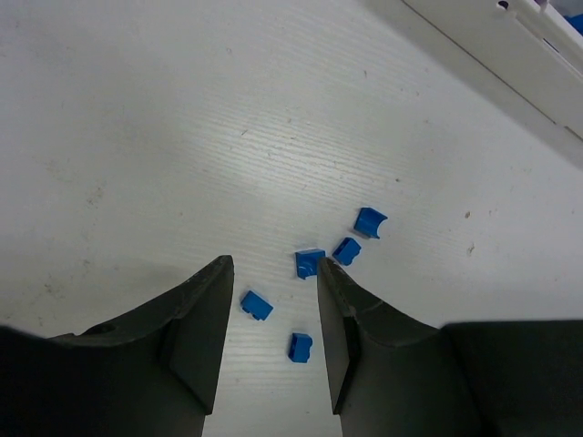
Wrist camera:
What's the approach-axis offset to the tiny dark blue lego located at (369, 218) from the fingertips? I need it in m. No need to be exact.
0.07

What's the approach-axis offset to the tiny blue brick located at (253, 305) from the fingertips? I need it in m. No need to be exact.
0.01

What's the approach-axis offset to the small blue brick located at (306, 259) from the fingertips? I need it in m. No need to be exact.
0.04

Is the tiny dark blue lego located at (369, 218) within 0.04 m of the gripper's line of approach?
no

